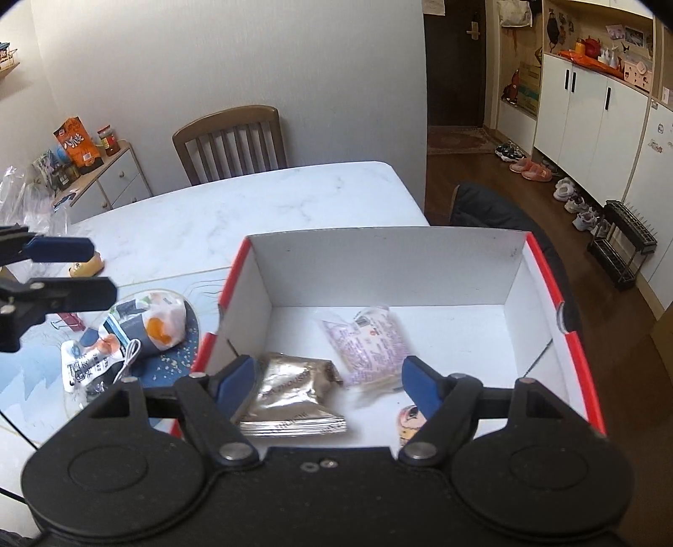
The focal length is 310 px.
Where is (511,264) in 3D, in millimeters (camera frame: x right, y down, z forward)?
(184, -24, 282)

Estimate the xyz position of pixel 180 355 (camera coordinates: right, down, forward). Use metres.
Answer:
(-0.180, 0.081, 0.340)

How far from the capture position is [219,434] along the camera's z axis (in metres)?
0.061

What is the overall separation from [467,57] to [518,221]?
278.0 cm

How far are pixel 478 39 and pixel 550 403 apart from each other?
10.413ft

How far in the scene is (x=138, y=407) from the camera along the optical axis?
0.067 meters

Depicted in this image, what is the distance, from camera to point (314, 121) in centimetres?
113.2

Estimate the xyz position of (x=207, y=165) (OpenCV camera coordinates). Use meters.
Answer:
(-0.529, -0.525, 1.201)

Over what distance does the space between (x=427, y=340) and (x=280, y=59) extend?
3.715 feet

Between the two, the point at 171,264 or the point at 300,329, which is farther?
the point at 171,264

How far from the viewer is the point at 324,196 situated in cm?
53.1

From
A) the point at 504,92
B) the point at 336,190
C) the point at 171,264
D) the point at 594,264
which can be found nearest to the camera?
the point at 171,264

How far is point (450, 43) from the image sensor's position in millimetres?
1982

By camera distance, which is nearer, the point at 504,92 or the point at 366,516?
the point at 366,516

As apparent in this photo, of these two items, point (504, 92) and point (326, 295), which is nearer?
point (326, 295)

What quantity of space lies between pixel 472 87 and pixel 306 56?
219.9 cm

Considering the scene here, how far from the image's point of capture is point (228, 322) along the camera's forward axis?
0.250 meters

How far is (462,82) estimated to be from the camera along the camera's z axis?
2.247 meters

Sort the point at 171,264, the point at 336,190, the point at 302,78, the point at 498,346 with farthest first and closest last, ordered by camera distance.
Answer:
the point at 302,78
the point at 336,190
the point at 171,264
the point at 498,346

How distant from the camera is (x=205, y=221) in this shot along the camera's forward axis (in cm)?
53.1

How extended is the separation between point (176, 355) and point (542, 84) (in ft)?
8.502

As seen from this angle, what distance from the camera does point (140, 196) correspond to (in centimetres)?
119.2

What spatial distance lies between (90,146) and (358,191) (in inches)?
45.53
